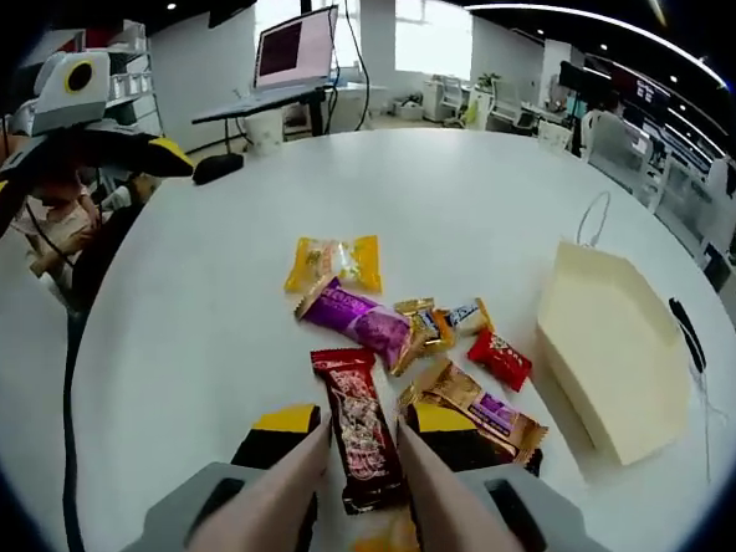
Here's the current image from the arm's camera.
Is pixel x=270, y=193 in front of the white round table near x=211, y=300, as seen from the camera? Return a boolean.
False

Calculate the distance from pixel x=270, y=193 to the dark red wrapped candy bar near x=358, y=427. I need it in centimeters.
30.2 centimeters.

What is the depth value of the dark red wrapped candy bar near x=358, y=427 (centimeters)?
11.3 centimeters.

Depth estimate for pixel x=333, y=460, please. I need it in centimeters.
11.2 centimeters.

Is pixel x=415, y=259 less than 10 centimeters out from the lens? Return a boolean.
False

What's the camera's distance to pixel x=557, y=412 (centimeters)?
12.1 centimeters.

